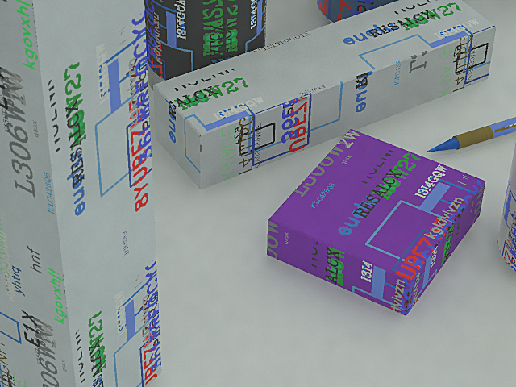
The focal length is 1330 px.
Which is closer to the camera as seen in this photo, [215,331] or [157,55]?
[215,331]

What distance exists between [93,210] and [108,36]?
0.07 meters

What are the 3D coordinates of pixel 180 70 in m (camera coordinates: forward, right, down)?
(0.735, -0.043, -0.068)

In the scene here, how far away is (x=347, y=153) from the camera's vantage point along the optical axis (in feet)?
2.25

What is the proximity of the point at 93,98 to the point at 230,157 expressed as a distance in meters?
0.23

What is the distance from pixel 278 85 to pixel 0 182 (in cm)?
24.7

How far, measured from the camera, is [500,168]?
71.7cm

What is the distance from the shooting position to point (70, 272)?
1.649 feet

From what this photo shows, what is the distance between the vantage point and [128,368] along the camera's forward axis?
0.57 metres

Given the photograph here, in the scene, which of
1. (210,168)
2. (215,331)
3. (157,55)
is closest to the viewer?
(215,331)

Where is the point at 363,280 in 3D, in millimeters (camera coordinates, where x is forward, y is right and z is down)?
(635, 50, 41)

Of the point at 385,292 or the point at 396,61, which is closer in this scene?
the point at 385,292

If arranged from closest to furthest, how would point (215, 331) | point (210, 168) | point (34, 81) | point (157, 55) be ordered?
1. point (34, 81)
2. point (215, 331)
3. point (210, 168)
4. point (157, 55)

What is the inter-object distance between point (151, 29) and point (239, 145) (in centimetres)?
9.1

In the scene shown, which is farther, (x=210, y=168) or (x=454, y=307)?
(x=210, y=168)

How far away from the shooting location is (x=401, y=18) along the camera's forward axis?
0.76m

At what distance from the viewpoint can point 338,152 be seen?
0.69 metres

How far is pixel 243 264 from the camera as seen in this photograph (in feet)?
2.16

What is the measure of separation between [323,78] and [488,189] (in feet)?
0.34

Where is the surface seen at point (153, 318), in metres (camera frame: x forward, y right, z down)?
(0.576, -0.045, 0.054)

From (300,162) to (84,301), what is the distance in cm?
22.6

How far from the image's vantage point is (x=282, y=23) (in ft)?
2.68

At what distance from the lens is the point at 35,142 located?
46.1 cm
